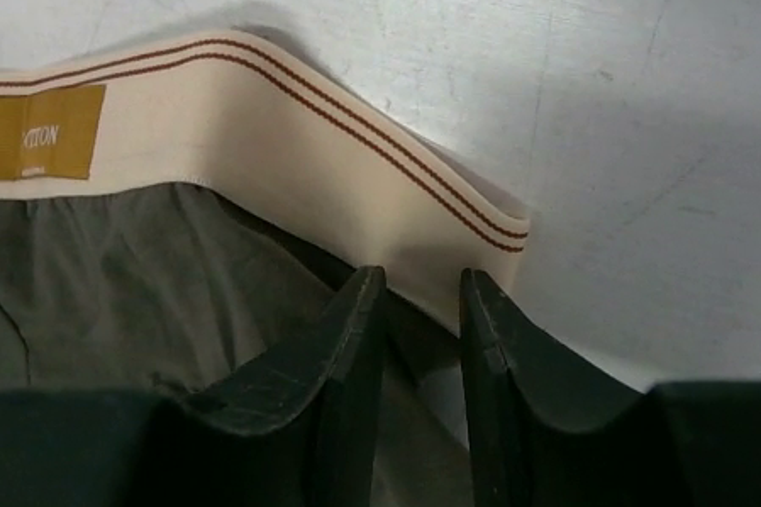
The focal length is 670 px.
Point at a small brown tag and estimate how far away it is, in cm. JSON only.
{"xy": [41, 134], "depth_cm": 17.0}
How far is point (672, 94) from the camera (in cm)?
12.4
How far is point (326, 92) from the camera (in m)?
0.144
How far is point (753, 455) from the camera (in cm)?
3.1
